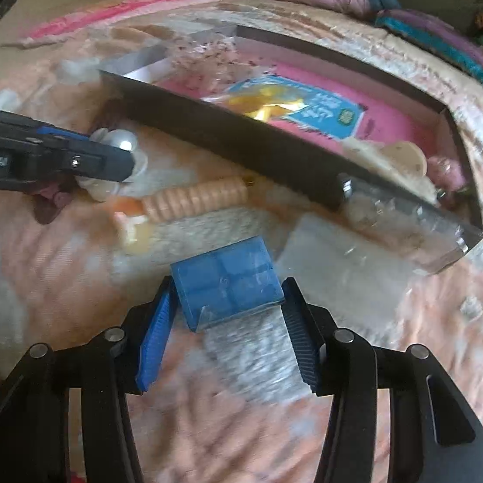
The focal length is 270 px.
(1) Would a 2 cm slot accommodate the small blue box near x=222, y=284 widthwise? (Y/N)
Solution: N
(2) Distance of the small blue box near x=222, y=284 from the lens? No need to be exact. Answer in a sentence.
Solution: I'd estimate 10 cm.
